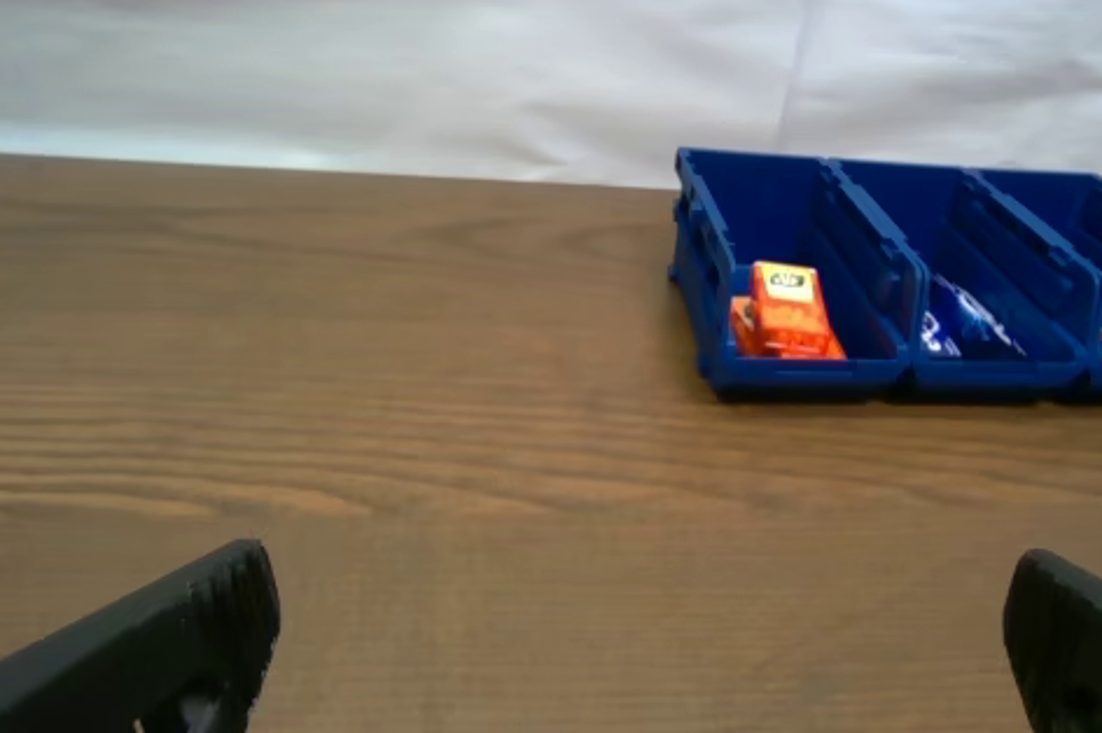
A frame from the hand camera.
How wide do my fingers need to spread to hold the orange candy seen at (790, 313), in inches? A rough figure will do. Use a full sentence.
The estimated width of the orange candy seen at (790, 313) is 2 in.

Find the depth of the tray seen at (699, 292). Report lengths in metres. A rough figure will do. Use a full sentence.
In camera coordinates, the tray seen at (699, 292) has a depth of 0.43 m.

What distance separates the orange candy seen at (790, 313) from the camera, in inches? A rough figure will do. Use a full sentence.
The depth of the orange candy seen at (790, 313) is 16 in.

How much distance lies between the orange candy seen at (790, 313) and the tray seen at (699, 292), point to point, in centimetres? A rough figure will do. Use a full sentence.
A string stretched from the orange candy seen at (790, 313) to the tray seen at (699, 292) would measure 6 cm.

